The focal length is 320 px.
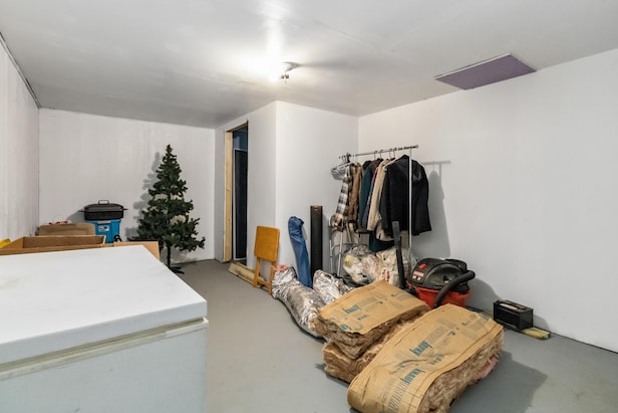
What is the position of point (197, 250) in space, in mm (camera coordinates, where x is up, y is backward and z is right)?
(-753, -5508, -1908)

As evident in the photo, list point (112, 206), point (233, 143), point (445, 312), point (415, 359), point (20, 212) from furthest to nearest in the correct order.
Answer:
point (233, 143) > point (112, 206) > point (20, 212) > point (445, 312) > point (415, 359)

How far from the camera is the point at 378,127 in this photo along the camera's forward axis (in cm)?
431

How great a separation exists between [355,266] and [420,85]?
6.75 ft

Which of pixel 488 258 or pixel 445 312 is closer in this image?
pixel 445 312

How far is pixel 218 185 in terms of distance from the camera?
5523 mm

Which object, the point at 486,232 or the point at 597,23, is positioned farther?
the point at 486,232

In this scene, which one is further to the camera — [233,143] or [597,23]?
[233,143]

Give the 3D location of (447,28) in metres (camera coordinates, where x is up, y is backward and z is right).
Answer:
(1.17, -2.10, 0.92)

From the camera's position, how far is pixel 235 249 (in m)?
5.47

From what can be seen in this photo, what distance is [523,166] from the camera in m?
2.93

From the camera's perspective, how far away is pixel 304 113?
13.6 feet

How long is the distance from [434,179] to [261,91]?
2200 mm

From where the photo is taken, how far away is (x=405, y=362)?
1805 mm

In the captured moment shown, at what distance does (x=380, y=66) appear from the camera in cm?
275

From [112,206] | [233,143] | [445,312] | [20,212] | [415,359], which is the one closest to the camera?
[415,359]

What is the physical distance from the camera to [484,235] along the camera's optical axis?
3234 mm

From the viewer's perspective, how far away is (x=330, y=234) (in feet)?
14.5

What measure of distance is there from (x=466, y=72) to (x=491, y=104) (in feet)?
1.75

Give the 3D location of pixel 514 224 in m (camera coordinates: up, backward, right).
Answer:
(-0.17, -3.00, 1.94)

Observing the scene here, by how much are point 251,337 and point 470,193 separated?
2581 mm

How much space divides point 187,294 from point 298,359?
1.81 meters

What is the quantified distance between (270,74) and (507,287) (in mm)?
3028
